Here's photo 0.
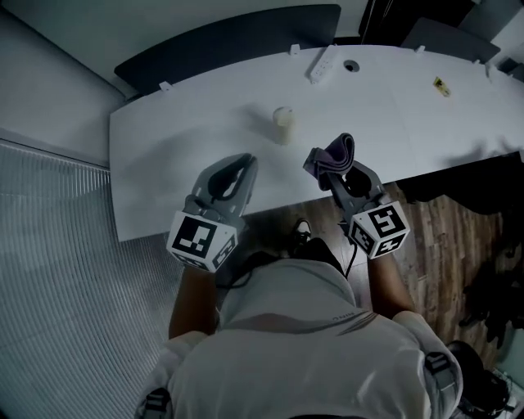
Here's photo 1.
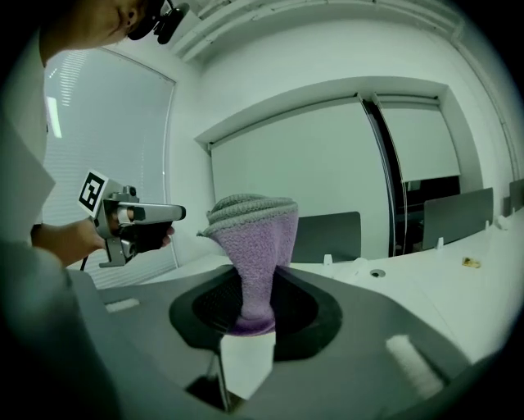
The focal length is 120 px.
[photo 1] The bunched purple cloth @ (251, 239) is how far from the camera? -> 8.5 cm from the camera.
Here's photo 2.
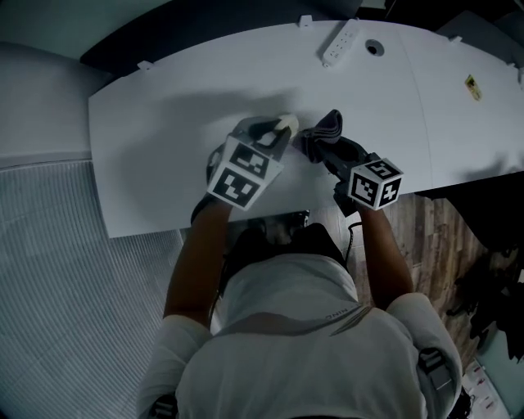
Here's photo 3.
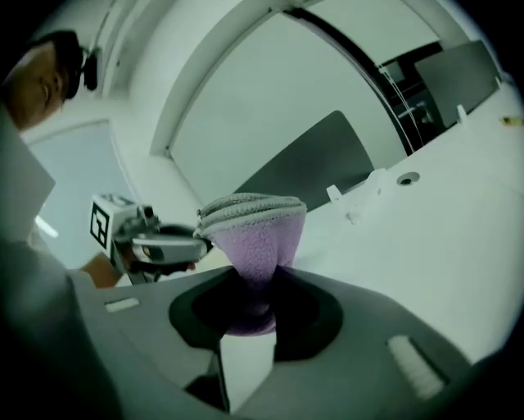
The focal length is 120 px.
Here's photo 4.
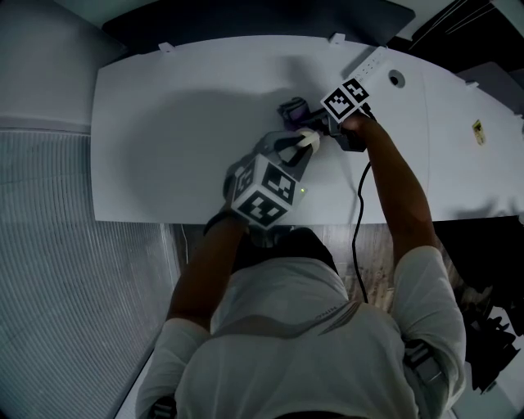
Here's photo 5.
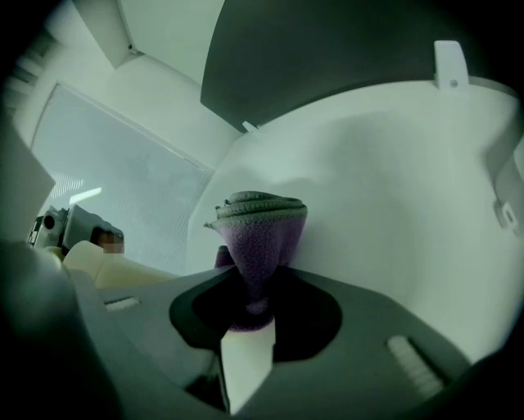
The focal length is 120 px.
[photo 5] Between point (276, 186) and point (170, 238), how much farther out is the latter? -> About 62.0 cm.
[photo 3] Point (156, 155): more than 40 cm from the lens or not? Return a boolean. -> True
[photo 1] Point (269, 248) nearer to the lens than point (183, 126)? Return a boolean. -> True
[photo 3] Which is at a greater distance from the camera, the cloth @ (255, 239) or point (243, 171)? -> It would be point (243, 171).
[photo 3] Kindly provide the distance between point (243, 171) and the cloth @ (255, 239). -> Roughly 72.9 cm in a straight line.
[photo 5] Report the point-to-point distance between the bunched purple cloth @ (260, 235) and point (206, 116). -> Roughly 96.0 cm in a straight line.
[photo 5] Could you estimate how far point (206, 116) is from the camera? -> Estimated at 69.9 cm.
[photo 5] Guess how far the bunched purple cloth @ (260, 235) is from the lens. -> 8.1 cm or so.
